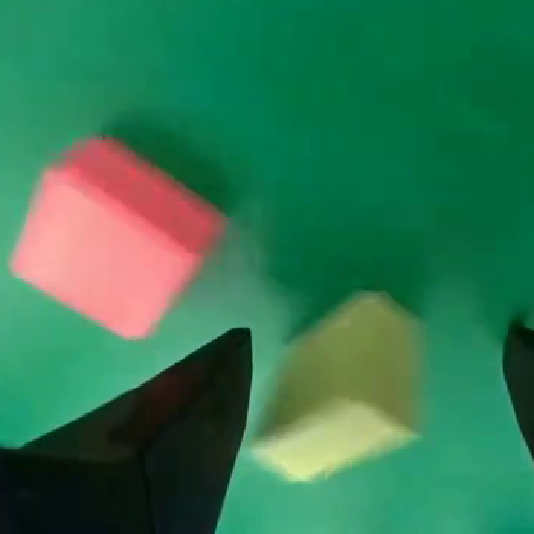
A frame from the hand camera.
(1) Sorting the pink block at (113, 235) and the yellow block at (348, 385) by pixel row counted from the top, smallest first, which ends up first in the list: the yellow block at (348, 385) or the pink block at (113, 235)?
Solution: the pink block
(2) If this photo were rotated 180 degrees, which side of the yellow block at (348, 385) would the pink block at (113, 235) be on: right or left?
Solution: right
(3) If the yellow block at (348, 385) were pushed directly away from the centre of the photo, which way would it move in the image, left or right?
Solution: right
